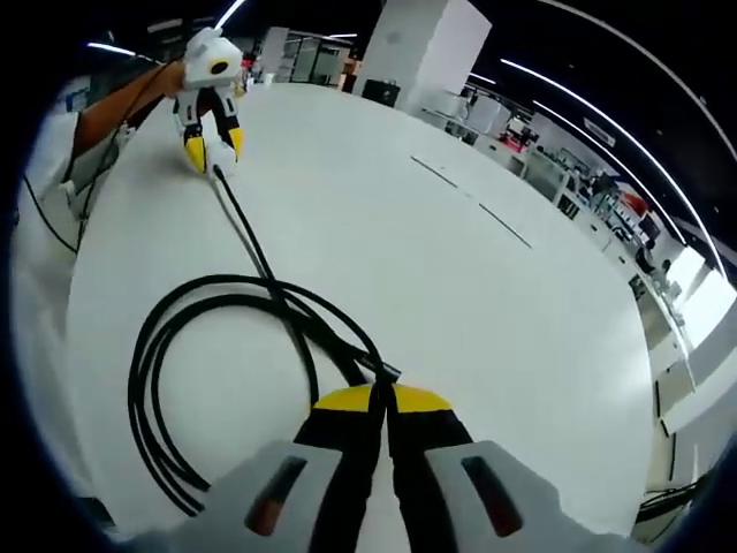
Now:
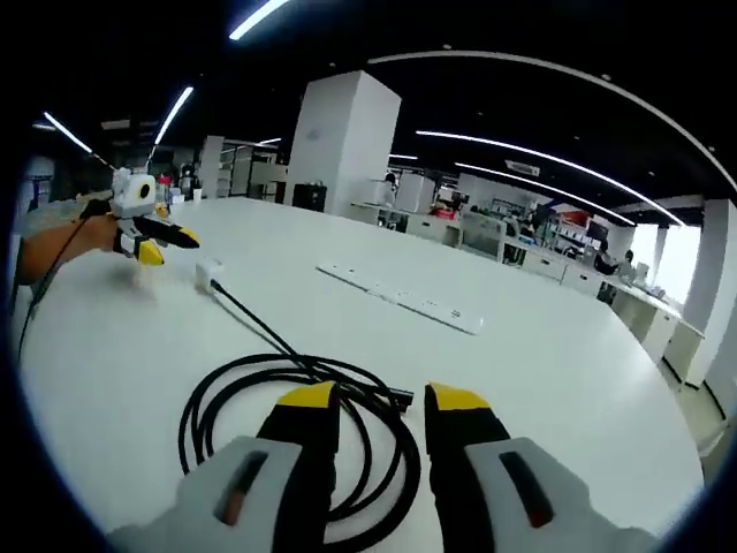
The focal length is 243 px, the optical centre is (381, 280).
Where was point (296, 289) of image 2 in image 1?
[403, 164]
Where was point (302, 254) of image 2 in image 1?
[400, 140]
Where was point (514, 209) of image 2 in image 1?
[579, 165]
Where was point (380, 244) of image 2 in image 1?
[461, 151]
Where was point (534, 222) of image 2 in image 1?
[595, 187]
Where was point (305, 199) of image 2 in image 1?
[376, 95]
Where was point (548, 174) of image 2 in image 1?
[622, 150]
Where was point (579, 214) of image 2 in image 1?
[639, 203]
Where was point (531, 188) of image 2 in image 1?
[602, 154]
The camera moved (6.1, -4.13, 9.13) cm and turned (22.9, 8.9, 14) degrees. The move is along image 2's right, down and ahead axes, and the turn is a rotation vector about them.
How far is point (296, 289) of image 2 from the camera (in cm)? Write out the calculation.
Match in image 1: (403, 164)
Lens distortion: too large to triangulate
Estimated depth ≈ 31.0 cm
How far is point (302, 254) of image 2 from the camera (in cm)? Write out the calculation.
Match in image 1: (400, 140)
Lens distortion: too large to triangulate
Estimated depth ≈ 43.2 cm
